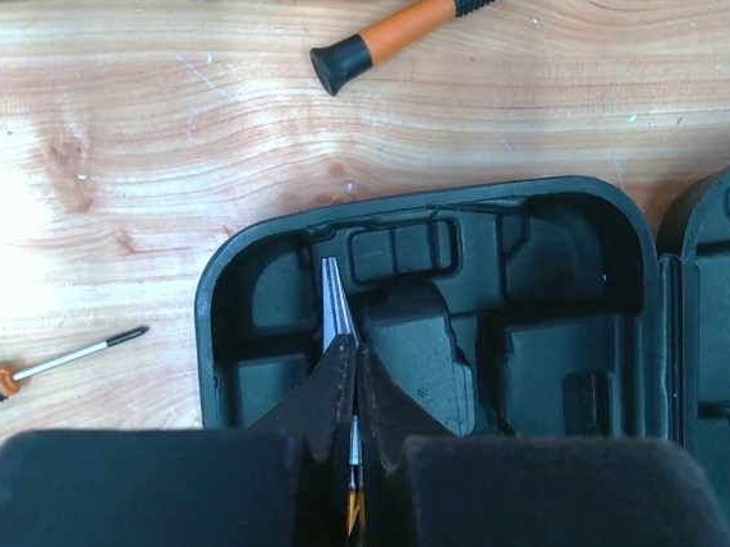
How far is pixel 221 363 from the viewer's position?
15.0 centimetres

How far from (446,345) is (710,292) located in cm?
9.5

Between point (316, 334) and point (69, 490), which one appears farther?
point (316, 334)

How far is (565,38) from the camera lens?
0.580 feet

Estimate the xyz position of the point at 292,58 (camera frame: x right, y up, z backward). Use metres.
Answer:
(-0.025, 0.073, -0.171)

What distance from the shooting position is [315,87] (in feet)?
0.565

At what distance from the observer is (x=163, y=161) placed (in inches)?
6.75

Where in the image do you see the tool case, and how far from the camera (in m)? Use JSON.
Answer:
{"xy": [555, 363], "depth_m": 0.164}

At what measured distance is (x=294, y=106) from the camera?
173mm

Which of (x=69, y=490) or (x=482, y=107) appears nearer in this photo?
(x=69, y=490)

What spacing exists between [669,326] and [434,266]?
0.077m

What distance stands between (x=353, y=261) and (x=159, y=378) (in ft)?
0.275

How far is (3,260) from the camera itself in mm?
171

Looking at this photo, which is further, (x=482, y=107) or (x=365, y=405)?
(x=482, y=107)

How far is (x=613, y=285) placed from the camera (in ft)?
0.549

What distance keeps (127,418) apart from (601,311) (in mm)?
172

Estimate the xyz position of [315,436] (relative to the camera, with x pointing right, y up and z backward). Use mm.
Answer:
(-8, -26, -77)

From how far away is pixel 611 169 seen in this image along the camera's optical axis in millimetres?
183
